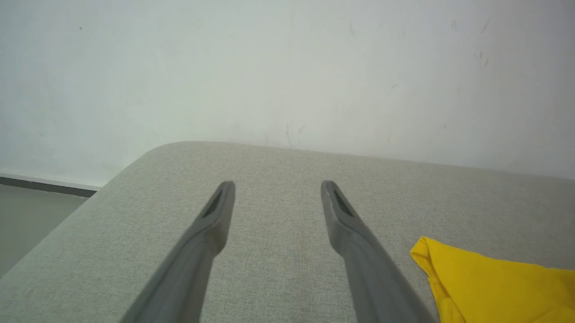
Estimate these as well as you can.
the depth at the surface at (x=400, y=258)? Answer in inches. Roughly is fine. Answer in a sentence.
From where the picture was taken, the surface at (x=400, y=258) is about 9 inches away.
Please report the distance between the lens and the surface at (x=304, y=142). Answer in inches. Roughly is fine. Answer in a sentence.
The camera sees the surface at (x=304, y=142) at a depth of 23 inches.
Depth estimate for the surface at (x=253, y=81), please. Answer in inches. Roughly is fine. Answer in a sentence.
The surface at (x=253, y=81) sits 21 inches from the camera.
